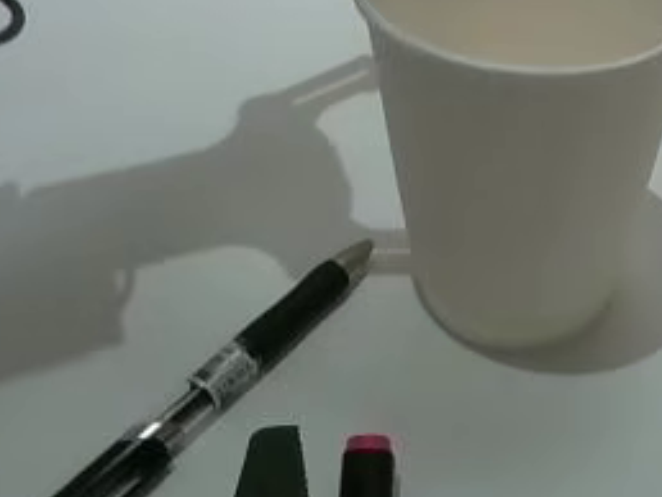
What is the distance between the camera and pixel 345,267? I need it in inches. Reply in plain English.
In camera coordinates, pixel 345,267 has a depth of 12.6 in.
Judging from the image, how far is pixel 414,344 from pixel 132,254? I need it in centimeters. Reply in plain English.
A string stretched from pixel 414,344 to pixel 132,254 would measure 10.0 cm.
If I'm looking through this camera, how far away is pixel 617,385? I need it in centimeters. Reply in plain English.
The z-distance from the camera to pixel 617,385 is 29.1 cm.
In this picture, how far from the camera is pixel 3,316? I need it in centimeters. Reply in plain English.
Pixel 3,316 lies at roughly 33.1 cm from the camera.
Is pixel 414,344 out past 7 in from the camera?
Yes
